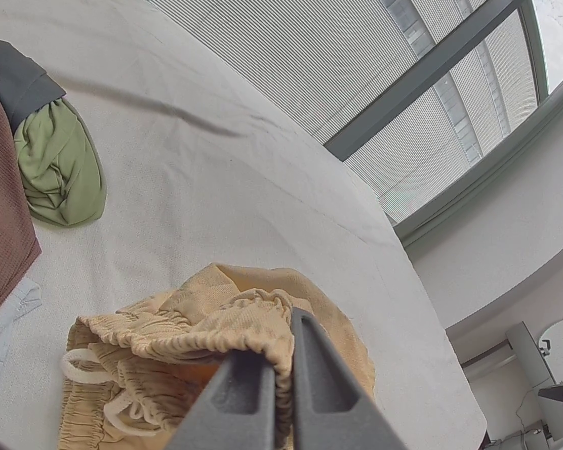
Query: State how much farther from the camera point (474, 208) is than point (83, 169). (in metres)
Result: 1.57
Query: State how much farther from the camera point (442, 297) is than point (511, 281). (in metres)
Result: 0.31
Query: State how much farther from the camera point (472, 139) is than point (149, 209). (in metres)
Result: 1.29
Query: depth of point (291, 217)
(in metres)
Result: 0.59
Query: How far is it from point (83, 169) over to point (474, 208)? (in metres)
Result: 2.33
